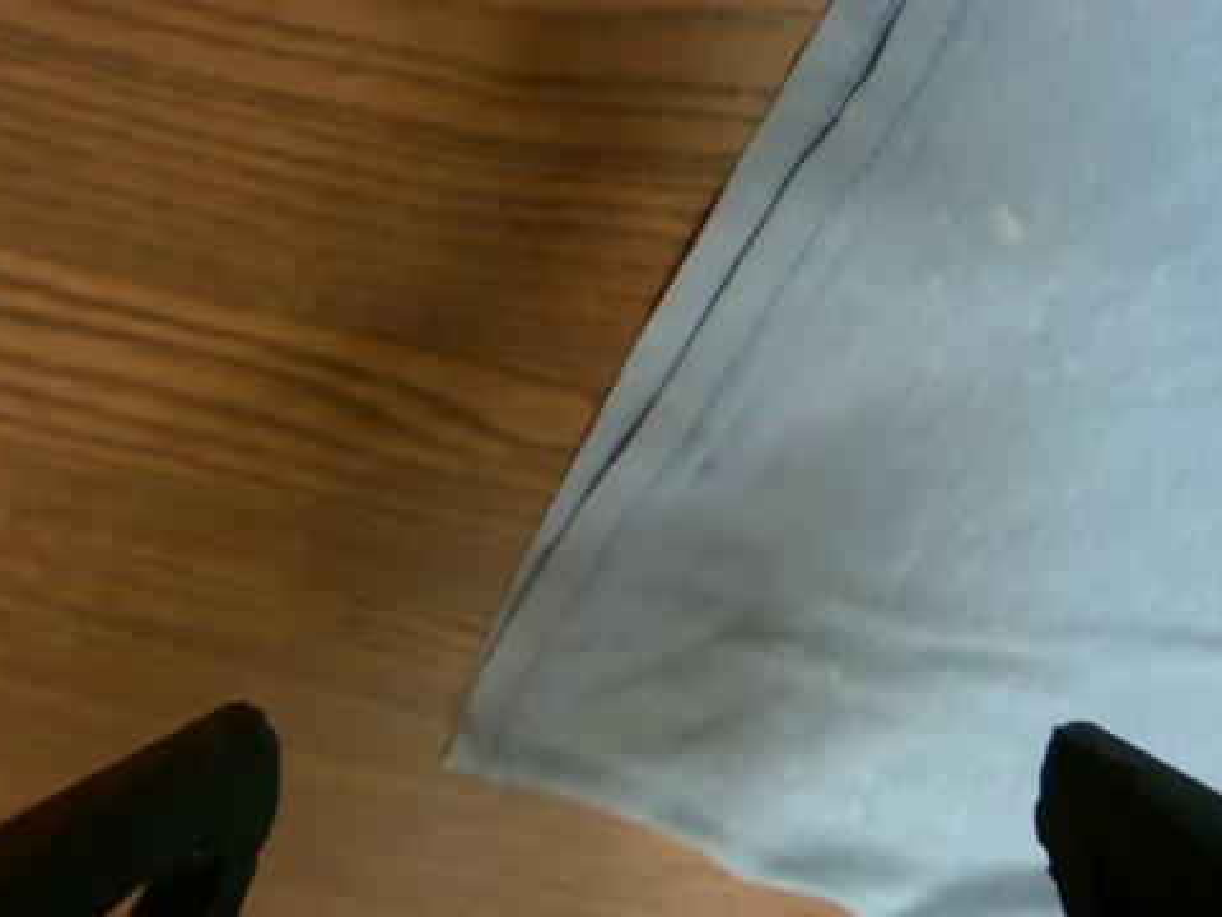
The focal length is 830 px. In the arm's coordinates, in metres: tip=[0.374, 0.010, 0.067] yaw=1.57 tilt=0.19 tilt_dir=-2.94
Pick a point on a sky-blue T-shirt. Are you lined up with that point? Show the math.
Sky-blue T-shirt: pixel (1067, 383)
Spot straight below the gripper: (673, 533)
Offset right in the image: about 0.074 m
Offset up in the image: about 0.032 m
Image right, in the arm's axes = (cos(yaw), sin(yaw)) = (cos(1.57), sin(1.57)) = (0.001, 1.000)
Image up, in the arm's axes = (-sin(yaw), cos(yaw)) = (-1.000, 0.001)
Move = offset right * image right + offset up * image up = 0.074 * (0.001, 1.000) + 0.032 * (-1.000, 0.001) = (-0.032, 0.074) m
Goal = tip + move = (0.374, 0.010) + (-0.032, 0.074) = (0.342, 0.084) m
Length of the move = sqrt((-0.032)^2 + 0.074^2) = 0.081 m
Lined up (within 0.02 m)? 0.081 >= 0.02, so no
